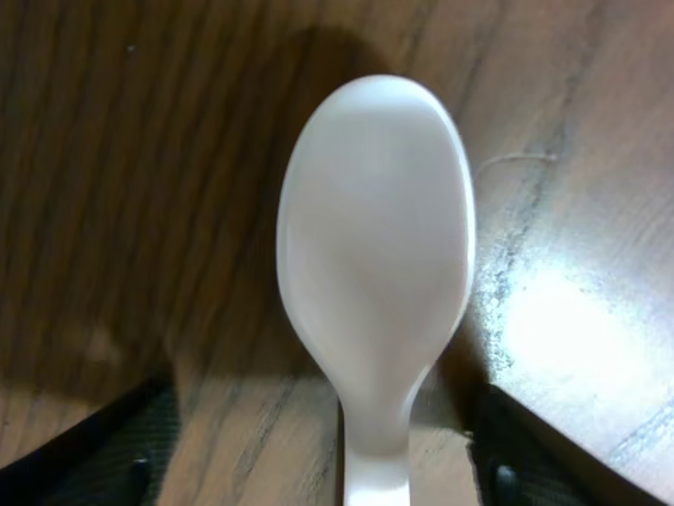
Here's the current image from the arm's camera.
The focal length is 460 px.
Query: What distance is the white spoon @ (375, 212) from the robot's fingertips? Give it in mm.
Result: 47mm
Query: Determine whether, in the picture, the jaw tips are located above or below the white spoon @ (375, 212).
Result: below
